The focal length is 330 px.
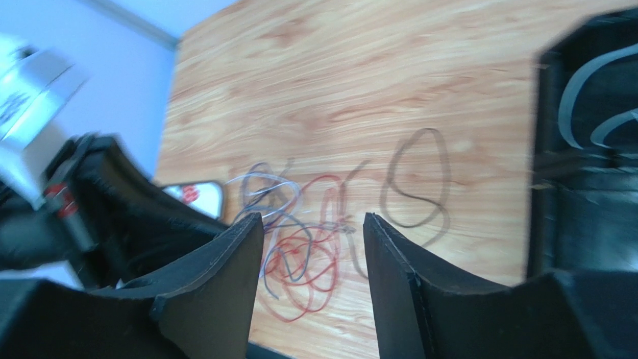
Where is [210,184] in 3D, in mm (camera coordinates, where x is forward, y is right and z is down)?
(654, -218, 9)

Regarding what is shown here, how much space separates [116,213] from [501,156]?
1.197 ft

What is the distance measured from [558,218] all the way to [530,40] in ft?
0.654

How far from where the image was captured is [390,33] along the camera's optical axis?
47.9 cm

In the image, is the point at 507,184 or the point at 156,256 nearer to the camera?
the point at 156,256

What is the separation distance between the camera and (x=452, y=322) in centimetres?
5.4

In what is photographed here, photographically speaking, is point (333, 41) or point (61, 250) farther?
point (333, 41)

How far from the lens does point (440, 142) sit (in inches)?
15.87

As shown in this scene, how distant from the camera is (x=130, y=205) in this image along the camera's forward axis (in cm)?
20.4

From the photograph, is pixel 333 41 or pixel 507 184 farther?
pixel 333 41

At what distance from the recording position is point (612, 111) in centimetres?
30.7

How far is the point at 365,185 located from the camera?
0.455 metres

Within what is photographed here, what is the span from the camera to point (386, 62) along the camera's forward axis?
1.557 feet

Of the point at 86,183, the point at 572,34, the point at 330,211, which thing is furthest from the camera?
the point at 330,211

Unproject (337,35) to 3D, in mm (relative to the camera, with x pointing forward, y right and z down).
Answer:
(543, 30, -238)

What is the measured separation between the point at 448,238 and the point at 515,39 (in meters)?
0.239

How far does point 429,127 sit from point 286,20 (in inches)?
15.10

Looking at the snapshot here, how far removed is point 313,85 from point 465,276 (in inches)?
20.29

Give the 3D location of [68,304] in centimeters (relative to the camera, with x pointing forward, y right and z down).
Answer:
(3.7, -2.9, 1.4)

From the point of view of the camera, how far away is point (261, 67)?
0.652m

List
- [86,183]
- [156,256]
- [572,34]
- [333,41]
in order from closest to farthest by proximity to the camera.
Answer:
[86,183], [156,256], [572,34], [333,41]

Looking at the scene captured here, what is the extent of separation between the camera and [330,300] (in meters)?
0.452

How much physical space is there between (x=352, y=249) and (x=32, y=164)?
1.163 feet
